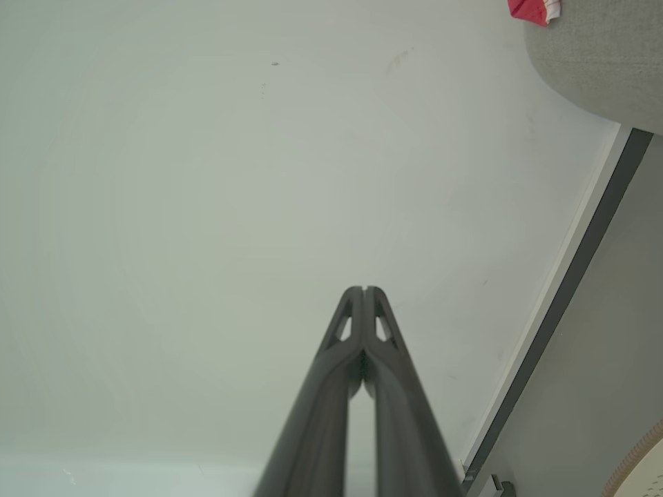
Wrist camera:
Prompt: Distance from the spot at 291,157 to the spot at 77,79?
[A] 18.2 inches
[B] 12.1 inches
Response: [B]

Prompt: depth from camera for the spot at 77,79
[A] 43.3 inches
[B] 19.7 inches
Response: [B]

Prompt: If I'm looking through this camera, how far away is the spot at 517,414?
[A] 61.1 inches
[B] 31.1 inches
Response: [B]

Prompt: Could you work out the distance between the spot at 517,414 and the spot at 556,329?
[A] 10.8 inches
[B] 26.0 inches
[C] 16.7 inches
Response: [A]

